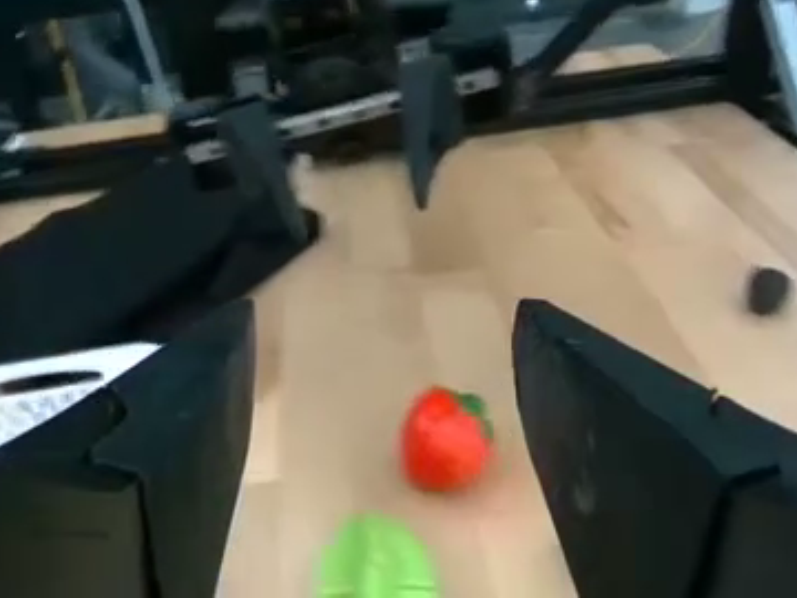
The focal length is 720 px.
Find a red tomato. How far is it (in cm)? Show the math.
Pixel: (446, 435)
Edges: (446, 390), (446, 490)
Apparent size = 490 - 390 = 100 px
True size ≈ 4.6 cm
Depth = focal length × true size / apparent size = 720 × 4.6 / 100 = 33.1 cm
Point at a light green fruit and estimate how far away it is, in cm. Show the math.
Pixel: (377, 565)
Edges: (324, 557), (428, 557)
Apparent size = 428 - 324 = 104 px
True size ≈ 4.2 cm
Depth = focal length × true size / apparent size = 720 × 4.2 / 104 = 29.1 cm
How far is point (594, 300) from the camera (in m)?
0.454
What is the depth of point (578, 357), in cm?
8.4
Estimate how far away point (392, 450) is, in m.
0.372
